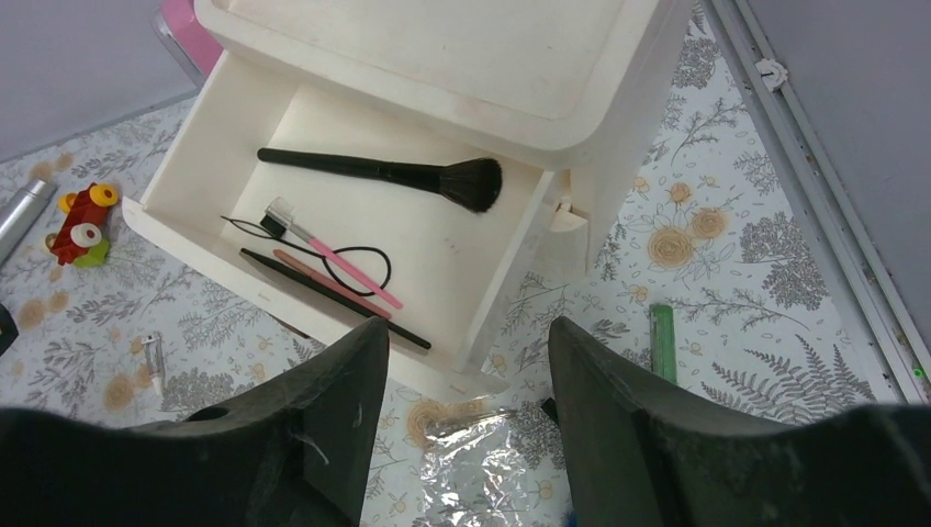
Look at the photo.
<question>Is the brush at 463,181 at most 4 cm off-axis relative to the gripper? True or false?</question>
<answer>False</answer>
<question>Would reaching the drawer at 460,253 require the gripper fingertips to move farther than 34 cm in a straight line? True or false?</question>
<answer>False</answer>
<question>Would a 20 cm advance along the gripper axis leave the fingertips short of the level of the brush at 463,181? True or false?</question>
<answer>False</answer>
